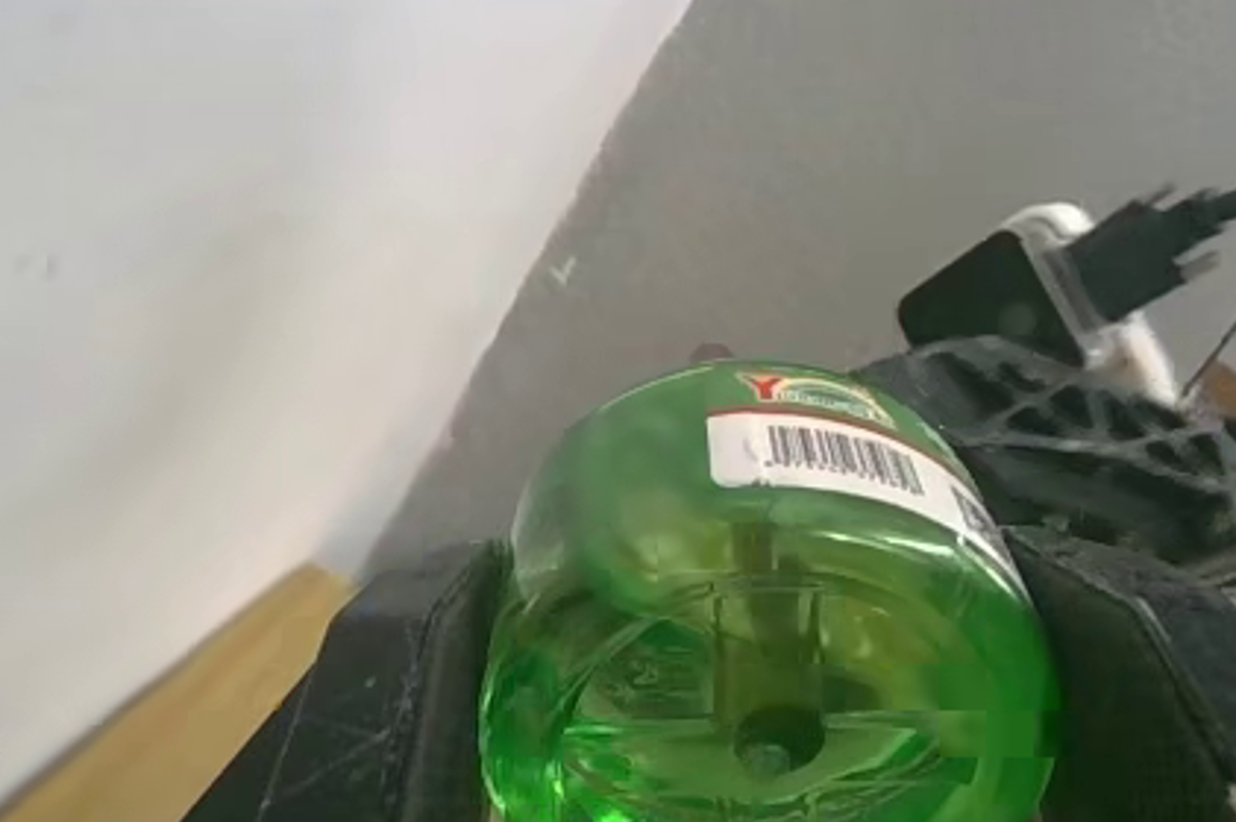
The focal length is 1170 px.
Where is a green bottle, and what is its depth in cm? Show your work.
Pixel: (770, 688)
Edges: (501, 619), (1056, 698)
Span in pixels = sqrt((1056 - 501)^2 + (698 - 619)^2) = 561 px
True span ≈ 4.1 cm
Depth = focal length * true span / span in pixels = 1170 * 4.1 / 561 = 8.6 cm
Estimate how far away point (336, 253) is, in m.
0.36
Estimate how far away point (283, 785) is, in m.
0.07
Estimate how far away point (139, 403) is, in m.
0.28
